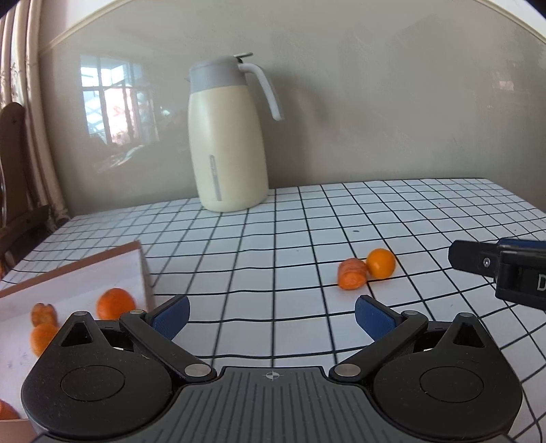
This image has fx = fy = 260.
- Depth check: is the black grid seen at 273,238 in front of the round orange citrus fruit seen at 381,262 from the camera's point of view?
= no
- What depth does the camera see pixel 277,197 at? Report lengths in cm.
= 48.6
- quick q: pixel 370,243 farther from cam than pixel 340,331?
= yes
- Given pixel 341,231 and pixel 136,107, return the one closer to the camera.
= pixel 341,231
